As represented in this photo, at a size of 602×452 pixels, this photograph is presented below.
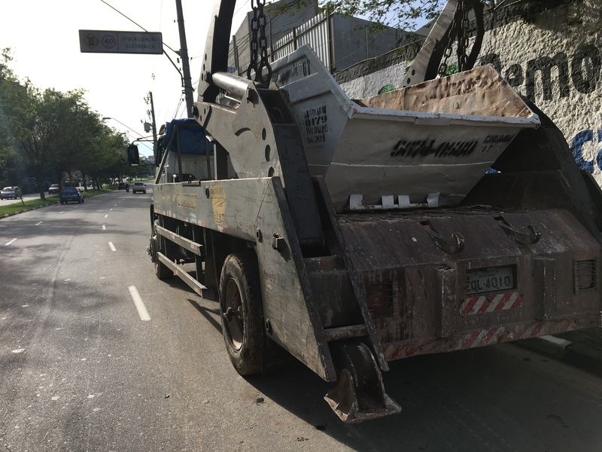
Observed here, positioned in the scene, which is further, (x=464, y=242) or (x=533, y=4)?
(x=533, y=4)

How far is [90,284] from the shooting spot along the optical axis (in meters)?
8.56

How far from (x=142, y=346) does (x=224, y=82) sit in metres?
2.94

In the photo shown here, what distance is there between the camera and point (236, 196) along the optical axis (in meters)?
3.79

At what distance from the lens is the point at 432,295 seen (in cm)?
320

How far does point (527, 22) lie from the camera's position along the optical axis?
7816 mm

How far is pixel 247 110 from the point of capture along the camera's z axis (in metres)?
3.95

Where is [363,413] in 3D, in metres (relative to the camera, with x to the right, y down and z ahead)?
(0.34, 1.01, 2.57)

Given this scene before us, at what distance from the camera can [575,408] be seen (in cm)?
353

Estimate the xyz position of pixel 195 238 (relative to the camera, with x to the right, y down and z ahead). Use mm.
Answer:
(-1241, 146, 5590)

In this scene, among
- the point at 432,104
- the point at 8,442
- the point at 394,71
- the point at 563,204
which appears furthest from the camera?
the point at 394,71

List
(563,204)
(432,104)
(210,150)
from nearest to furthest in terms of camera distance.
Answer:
(563,204)
(432,104)
(210,150)

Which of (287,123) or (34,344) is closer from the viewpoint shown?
(287,123)

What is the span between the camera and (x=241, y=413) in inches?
141

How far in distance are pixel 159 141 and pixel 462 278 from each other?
6222 millimetres

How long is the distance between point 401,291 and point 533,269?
3.46 ft

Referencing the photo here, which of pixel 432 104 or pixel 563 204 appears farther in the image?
pixel 432 104

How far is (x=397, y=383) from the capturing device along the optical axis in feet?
13.1

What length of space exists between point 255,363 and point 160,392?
2.85ft

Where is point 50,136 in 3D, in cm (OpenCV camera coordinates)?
(-2354, -836, 4466)

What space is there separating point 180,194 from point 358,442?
12.6 ft

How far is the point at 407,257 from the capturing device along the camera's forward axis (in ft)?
10.7

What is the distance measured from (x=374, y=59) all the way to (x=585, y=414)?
417 inches
